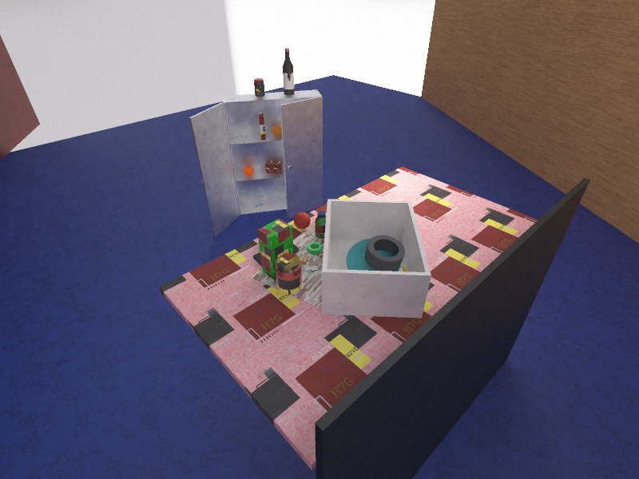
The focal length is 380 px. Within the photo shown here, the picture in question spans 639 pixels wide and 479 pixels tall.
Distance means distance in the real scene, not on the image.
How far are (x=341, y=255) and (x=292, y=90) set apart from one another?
5.888 feet

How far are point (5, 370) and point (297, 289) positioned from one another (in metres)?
1.799

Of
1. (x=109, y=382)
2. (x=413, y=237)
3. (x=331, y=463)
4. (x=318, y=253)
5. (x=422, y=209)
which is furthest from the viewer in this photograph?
(x=109, y=382)

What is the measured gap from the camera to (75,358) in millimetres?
2025

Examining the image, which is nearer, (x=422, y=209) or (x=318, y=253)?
(x=318, y=253)

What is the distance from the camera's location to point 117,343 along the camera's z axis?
210.4 cm

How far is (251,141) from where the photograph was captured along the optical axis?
2841 millimetres

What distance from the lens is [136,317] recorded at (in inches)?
88.92

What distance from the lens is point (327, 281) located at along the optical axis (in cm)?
107.5

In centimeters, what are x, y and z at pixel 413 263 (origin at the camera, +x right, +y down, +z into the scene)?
(30.2, 7.6, 122.5)

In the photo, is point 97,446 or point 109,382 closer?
point 97,446

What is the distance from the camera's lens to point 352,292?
1095mm

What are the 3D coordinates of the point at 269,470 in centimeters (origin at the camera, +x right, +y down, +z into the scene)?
(-20.7, 95.9, 157.6)

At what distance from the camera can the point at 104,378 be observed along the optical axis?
1927 millimetres

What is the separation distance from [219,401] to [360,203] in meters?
1.194

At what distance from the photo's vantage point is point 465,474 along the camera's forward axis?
1.560 metres

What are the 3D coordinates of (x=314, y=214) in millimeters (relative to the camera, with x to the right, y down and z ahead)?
(-22, -107, 1614)

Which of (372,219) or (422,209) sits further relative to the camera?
(422,209)

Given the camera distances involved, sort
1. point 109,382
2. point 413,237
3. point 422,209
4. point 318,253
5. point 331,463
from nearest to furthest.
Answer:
point 331,463
point 413,237
point 318,253
point 422,209
point 109,382

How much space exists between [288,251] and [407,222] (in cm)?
43.4

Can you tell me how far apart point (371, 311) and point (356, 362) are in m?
0.172

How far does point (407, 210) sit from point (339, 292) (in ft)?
1.455

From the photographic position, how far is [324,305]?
1133mm
